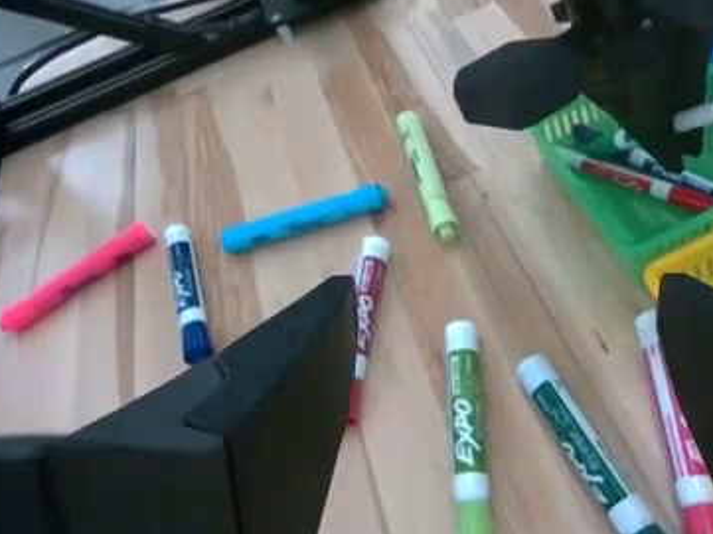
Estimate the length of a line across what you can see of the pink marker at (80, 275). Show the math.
Real size ≈ 12.0 cm
Endpoints: (2, 328), (149, 230)
Apparent size = √((149 − 2)² + (328 − 230)²) = 177 px
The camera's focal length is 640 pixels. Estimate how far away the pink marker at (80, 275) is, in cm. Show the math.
Depth = focal length × real size / apparent size = 640 × 12.0 / 177 = 43.4 cm
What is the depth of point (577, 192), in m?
0.35
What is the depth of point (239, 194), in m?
0.50
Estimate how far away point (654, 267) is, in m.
0.30
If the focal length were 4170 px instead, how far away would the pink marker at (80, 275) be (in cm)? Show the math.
Depth = focal length × real size / apparent size = 4170 × 12.0 / 177 = 282.7 cm
